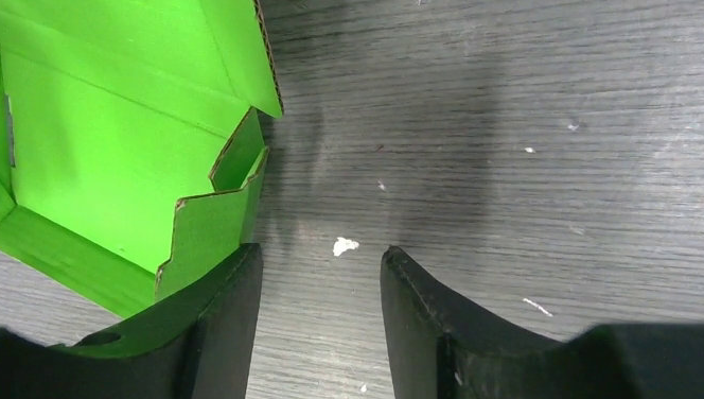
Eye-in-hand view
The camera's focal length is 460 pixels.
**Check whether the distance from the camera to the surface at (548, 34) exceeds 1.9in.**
yes

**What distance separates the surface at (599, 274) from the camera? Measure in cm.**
13.6

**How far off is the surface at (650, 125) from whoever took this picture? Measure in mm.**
119

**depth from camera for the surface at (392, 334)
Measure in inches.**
4.9

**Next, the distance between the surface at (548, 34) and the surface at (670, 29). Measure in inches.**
1.0

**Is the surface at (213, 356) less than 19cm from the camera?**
yes

